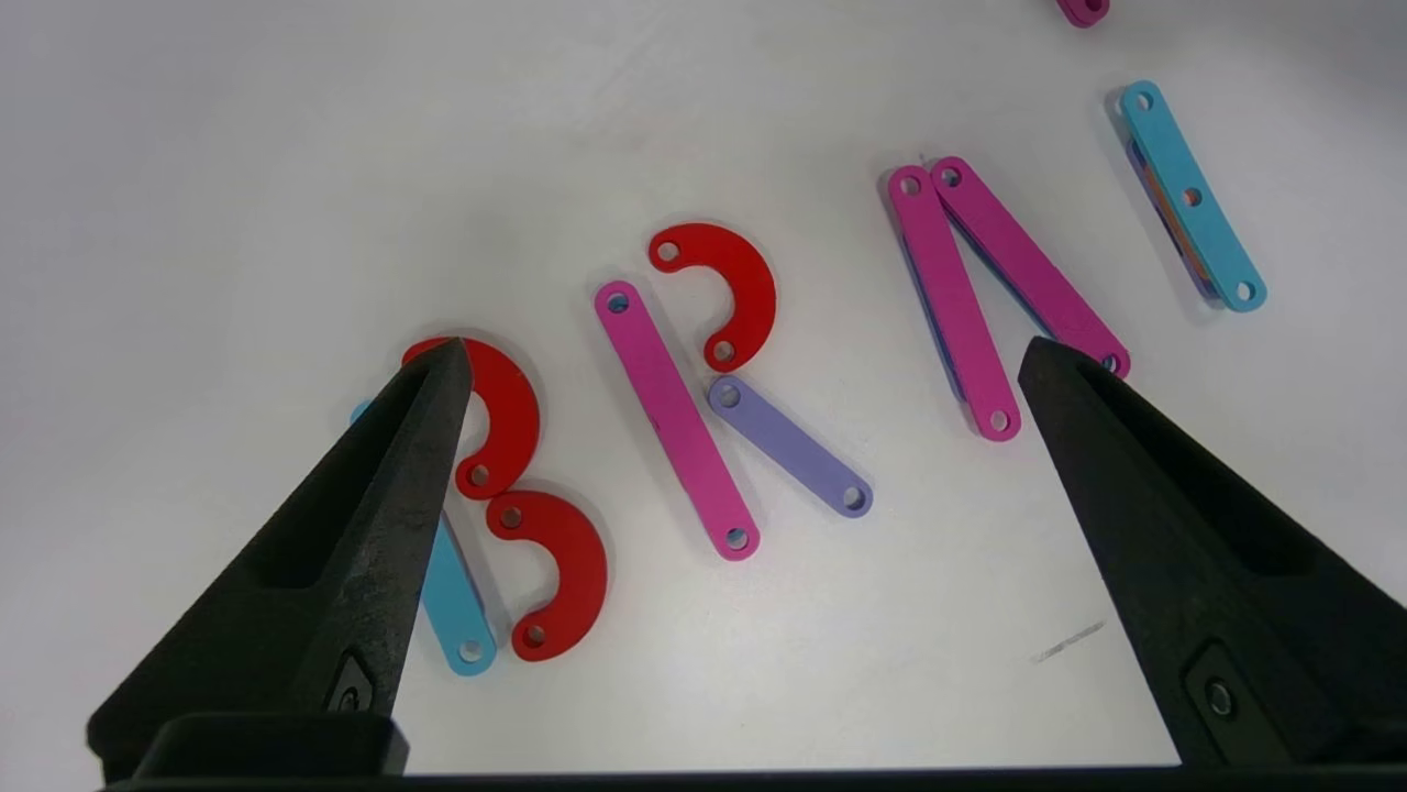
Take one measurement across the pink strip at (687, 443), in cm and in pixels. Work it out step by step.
Real span ~ 13.1 cm
Edge pixels: (608, 284), (744, 558)
Span in pixels = sqrt((744 - 608)**2 + (558 - 284)**2) = 306 px
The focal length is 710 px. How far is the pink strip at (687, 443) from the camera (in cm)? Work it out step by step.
Depth = focal length * real span / span in pixels = 710 * 13.1 / 306 = 30.4 cm
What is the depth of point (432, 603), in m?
0.288
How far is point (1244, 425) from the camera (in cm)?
33.5
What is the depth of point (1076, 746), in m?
0.317
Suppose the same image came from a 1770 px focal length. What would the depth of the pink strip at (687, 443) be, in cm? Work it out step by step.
Depth = focal length * real span / span in pixels = 1770 * 13.1 / 306 = 75.8 cm
